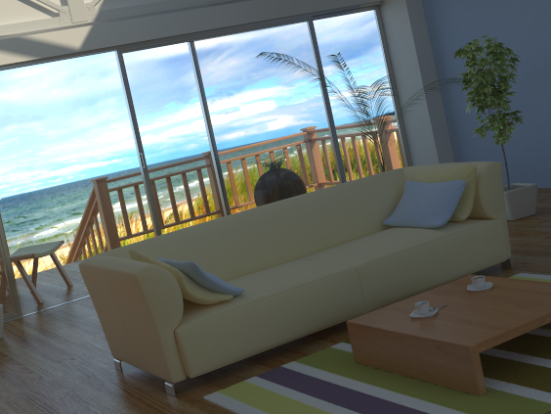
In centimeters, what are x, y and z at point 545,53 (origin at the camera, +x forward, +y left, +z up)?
(749, -228, 131)

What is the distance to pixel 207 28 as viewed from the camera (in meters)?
7.65

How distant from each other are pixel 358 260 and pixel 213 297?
2.93 ft

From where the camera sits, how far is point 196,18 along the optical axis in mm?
7595

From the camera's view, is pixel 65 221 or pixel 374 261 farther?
pixel 65 221

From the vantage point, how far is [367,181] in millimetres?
5708

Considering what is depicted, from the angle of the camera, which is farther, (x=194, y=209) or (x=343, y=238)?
(x=194, y=209)

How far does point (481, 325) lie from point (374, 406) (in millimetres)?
553

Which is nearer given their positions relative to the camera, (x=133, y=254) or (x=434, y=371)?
(x=434, y=371)

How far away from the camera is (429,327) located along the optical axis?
3.79 metres

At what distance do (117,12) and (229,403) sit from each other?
14.2 feet

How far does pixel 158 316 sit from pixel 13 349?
6.96 ft

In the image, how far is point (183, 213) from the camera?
761cm

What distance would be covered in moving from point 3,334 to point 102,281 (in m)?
2.24

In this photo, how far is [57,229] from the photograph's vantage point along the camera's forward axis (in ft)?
44.7

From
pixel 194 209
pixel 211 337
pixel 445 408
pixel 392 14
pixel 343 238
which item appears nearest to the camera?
pixel 445 408

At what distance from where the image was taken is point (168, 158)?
24.7 feet

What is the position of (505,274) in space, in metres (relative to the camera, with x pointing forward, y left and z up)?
(5.24, -1.34, -0.39)

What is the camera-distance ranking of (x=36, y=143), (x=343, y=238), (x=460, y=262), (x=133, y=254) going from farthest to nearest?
(x=36, y=143)
(x=343, y=238)
(x=460, y=262)
(x=133, y=254)

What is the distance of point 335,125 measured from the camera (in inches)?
335

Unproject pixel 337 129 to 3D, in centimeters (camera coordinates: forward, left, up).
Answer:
(854, -60, 76)

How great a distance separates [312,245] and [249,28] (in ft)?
10.7

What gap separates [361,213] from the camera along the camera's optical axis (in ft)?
18.1
